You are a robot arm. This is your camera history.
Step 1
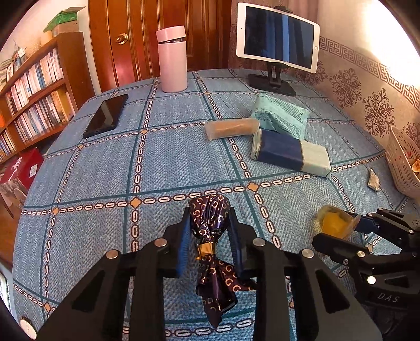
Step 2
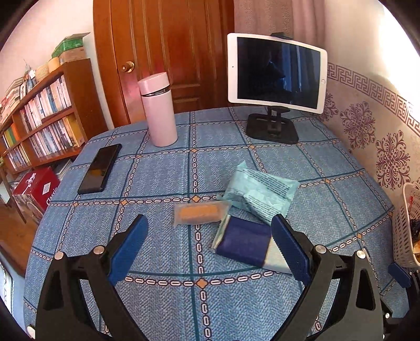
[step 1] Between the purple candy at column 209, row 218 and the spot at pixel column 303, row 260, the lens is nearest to the spot at pixel column 303, row 260.
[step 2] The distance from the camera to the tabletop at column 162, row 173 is 29.6 cm.
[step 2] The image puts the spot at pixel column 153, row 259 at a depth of 17.8 cm.
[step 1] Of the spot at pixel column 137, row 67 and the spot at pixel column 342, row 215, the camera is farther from the spot at pixel column 137, row 67.
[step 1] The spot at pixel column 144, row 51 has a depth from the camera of 67.6 cm.
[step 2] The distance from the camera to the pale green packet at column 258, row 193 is 21.4 cm.
